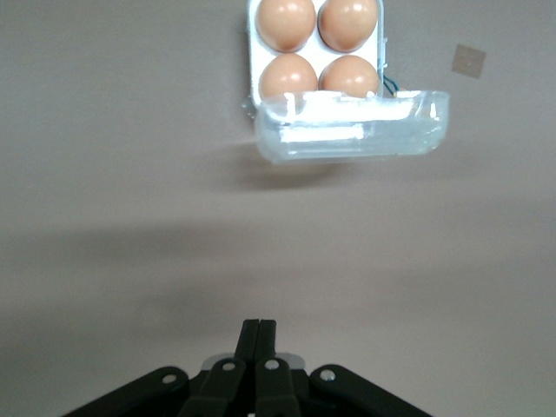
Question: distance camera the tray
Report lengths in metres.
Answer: 0.249

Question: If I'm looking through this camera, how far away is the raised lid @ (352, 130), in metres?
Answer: 0.169

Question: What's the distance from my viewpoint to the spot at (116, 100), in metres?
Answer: 0.267

